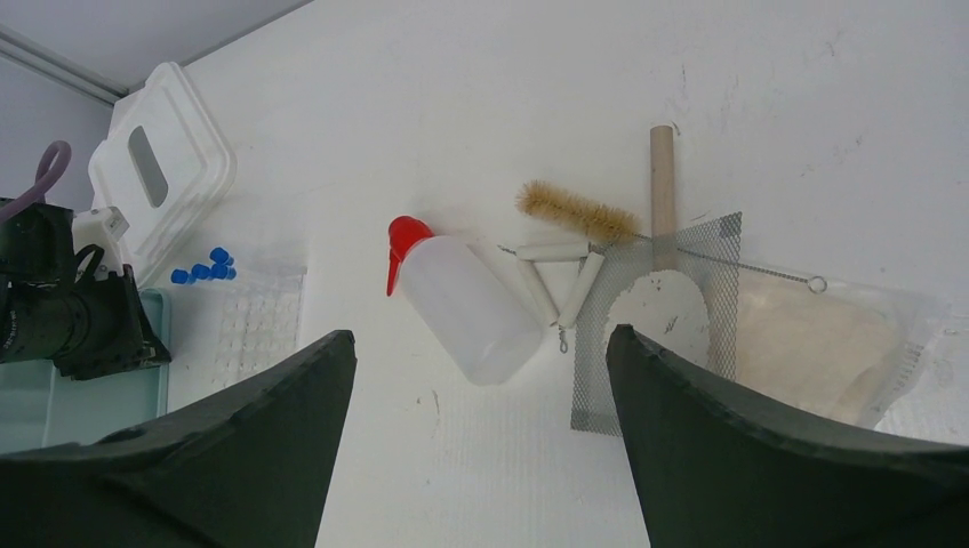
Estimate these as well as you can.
Would the wooden handle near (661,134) have to move leftward in the picture to reach its centre?
1: no
2: yes
2
If this image had been mistakenly mirrored left-to-right, on which side of the wooden handle would the white squeeze bottle near (486,330) appear, left or right?
1: left
2: right
2
If you slide a sheet of paper down over the printed photo from its top edge, which of the white squeeze bottle near (486,330) or the wooden handle gets hidden first?
1: the wooden handle
2: the white squeeze bottle
1
